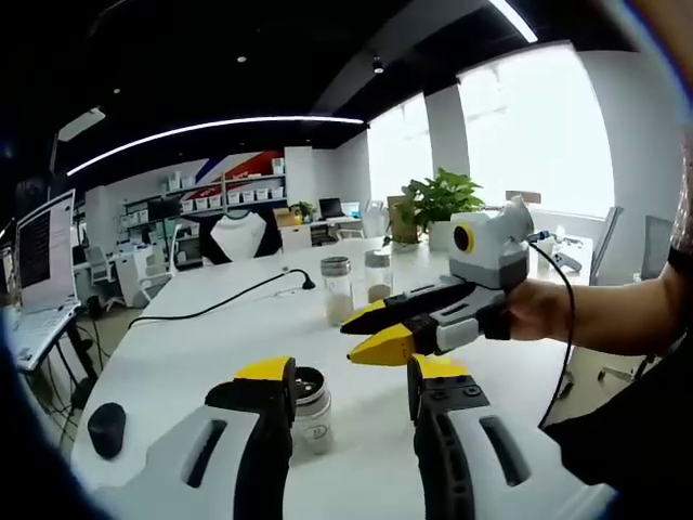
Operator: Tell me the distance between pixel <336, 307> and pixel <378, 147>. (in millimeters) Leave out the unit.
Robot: 4159
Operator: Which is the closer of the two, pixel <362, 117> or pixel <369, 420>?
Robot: pixel <369, 420>
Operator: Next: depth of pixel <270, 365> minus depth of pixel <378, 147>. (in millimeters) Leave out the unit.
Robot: -3830
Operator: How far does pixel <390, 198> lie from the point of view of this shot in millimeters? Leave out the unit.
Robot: 1233
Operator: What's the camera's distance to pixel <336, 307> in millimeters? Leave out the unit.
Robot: 408
